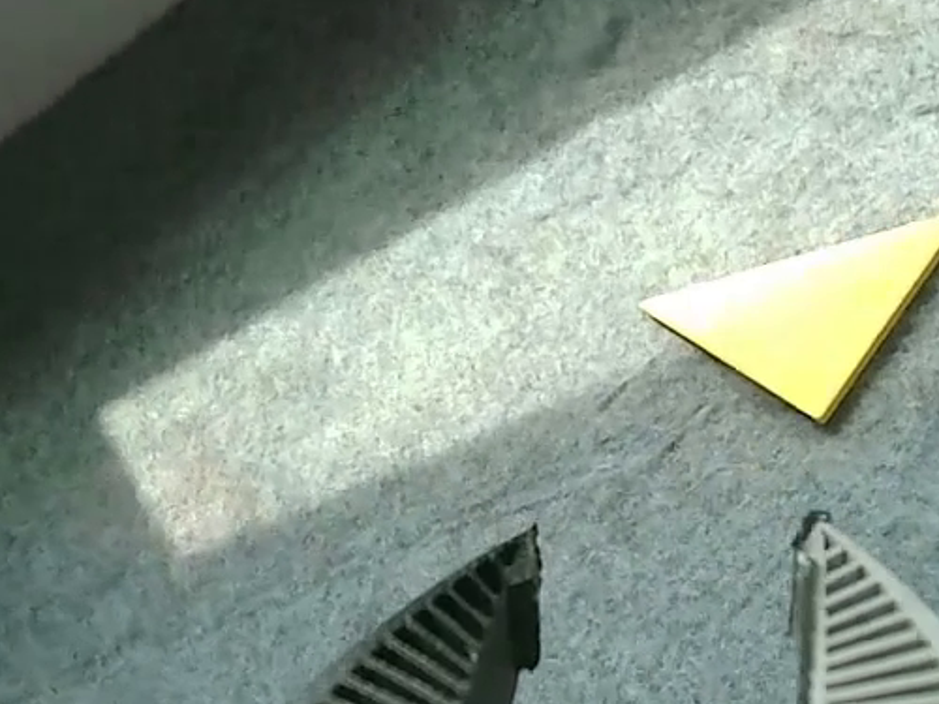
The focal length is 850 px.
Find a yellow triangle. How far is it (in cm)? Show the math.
Position in the image: (800, 325)
Endpoints: (801, 256), (842, 398)
Span in pixels = √((842 − 801)² + (398 − 256)²) = 148 px
True span ≈ 4.4 cm
Distance from the camera = focal length × true span ÷ span in pixels = 850 × 4.4 ÷ 148 = 25.3 cm
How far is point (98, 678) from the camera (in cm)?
35.8
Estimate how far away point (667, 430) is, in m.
0.262
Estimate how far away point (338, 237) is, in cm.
33.6
